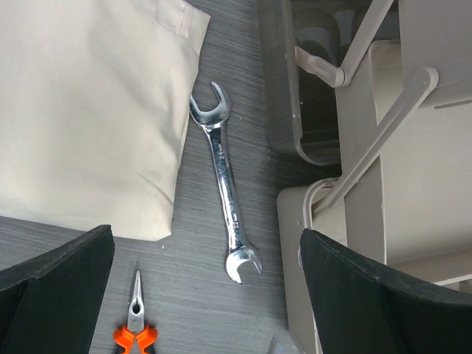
**If this photo were printed mirror-reversed across a two-page spread, which page would the pliers at [137, 314] be on, left or right?
[a] left
[b] right**
b

**With image rows numbered from the top starting at zero, is the row number of the silver wrench at [223, 183] smaller than that of the pliers at [137, 314]?
[a] no
[b] yes**
b

**If the silver wrench at [223, 183] were nudged slightly leftward in the image, would it get farther sideways from the pliers at [137, 314]?
[a] yes
[b] no**
b

